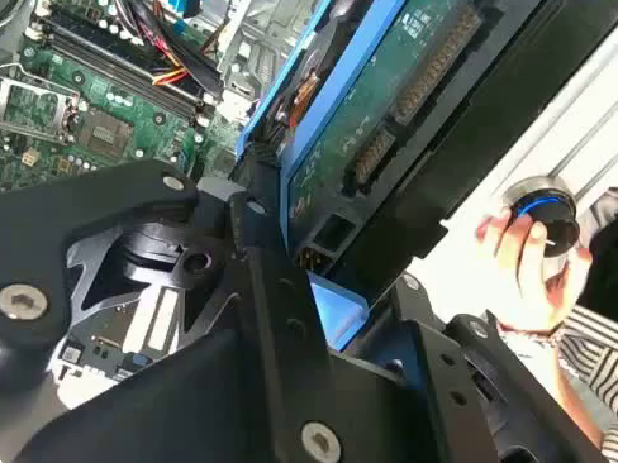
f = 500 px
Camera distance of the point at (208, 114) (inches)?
16.6 inches, roughly.
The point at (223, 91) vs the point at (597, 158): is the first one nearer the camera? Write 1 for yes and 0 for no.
1
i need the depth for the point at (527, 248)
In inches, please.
About 18.6 inches.
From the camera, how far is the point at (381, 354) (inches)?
The camera is 4.2 inches from the point at (381, 354).
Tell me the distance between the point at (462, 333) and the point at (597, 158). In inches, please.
The distance is about 18.0 inches.
